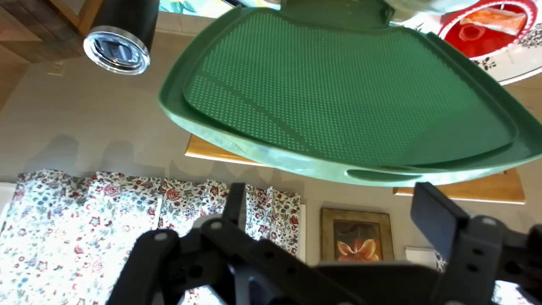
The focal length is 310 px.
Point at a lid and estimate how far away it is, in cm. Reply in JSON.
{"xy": [338, 93], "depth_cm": 24.6}
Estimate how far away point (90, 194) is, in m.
1.184
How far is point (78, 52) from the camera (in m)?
1.153
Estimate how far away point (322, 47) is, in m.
0.281
